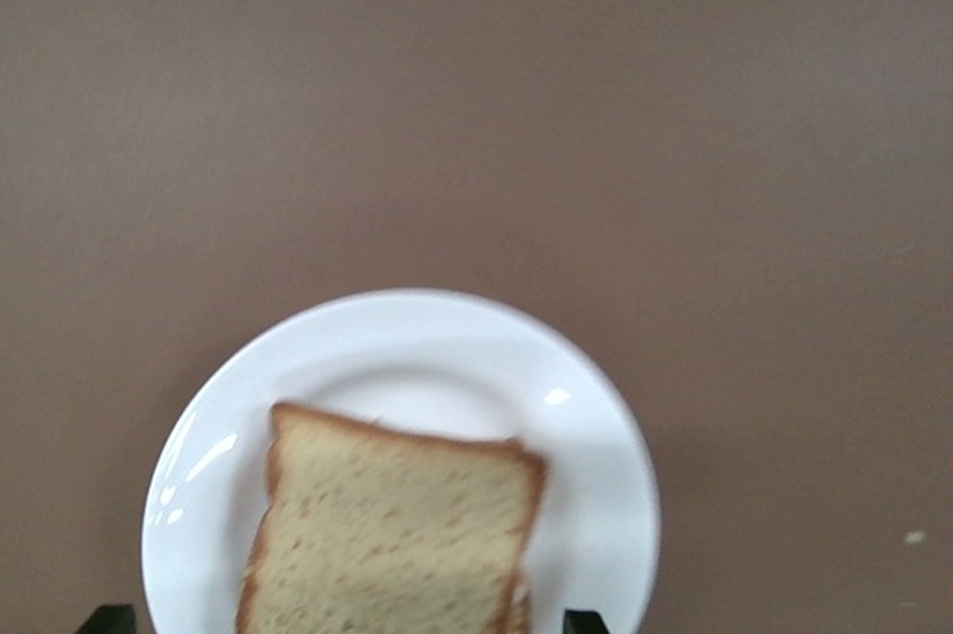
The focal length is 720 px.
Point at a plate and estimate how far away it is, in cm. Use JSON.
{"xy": [446, 362], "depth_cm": 32.0}
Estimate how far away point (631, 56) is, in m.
0.334
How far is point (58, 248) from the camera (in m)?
0.318
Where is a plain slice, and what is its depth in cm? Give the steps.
Location: (392, 534)
Opposite edges: (244, 576), (507, 622)
Apparent size = √((507 - 244)² + (622 - 576)²) = 267 px
True size ≈ 11.2 cm
Distance from the camera = focal length · true size / apparent size = 720 · 11.2 / 267 = 30.2 cm
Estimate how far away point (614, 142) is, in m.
0.337
